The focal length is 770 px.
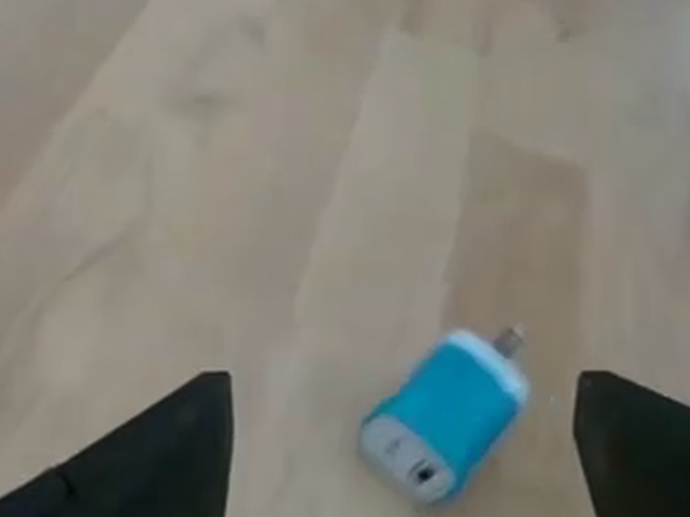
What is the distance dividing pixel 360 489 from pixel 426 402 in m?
0.033

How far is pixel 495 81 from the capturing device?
0.326 m

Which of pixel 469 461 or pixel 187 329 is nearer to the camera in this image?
pixel 469 461

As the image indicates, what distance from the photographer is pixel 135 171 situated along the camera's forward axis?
9.74 inches

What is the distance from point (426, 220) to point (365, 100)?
2.41 inches

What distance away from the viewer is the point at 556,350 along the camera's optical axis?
24.4cm

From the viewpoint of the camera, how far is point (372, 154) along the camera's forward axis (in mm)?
279

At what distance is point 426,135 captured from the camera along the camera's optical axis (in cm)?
29.3

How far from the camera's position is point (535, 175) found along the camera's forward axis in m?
0.294

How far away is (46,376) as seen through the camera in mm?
197

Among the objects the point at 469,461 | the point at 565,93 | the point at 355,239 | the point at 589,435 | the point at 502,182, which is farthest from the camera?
the point at 565,93

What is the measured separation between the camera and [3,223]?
0.223 metres

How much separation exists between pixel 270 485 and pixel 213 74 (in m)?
0.159

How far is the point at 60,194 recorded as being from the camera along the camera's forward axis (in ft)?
0.767

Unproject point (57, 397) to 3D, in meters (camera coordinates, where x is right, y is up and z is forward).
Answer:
(-0.074, -0.036, 0.194)

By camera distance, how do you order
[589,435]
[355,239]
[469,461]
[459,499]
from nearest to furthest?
[589,435] → [469,461] → [459,499] → [355,239]

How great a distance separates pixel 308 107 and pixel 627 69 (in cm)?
16.3

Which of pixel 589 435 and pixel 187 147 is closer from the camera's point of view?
pixel 589 435

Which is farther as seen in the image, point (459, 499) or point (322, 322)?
point (322, 322)

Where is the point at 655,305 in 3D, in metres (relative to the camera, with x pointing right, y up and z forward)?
(0.108, -0.017, 0.268)

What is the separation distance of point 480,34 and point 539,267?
131 millimetres

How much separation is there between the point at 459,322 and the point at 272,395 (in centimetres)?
6.7

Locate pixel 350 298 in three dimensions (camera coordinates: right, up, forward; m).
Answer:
(0.002, -0.012, 0.236)
